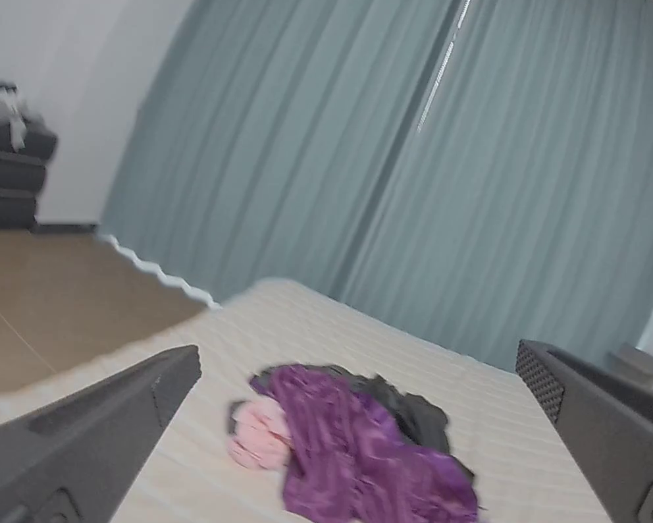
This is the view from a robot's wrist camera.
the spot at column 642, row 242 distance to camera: 1.46 m
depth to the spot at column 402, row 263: 1.71 m
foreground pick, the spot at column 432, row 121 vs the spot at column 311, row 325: the spot at column 311, row 325
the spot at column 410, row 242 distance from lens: 1.68 m
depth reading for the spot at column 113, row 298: 1.57 m
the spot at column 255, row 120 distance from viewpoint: 1.74 m
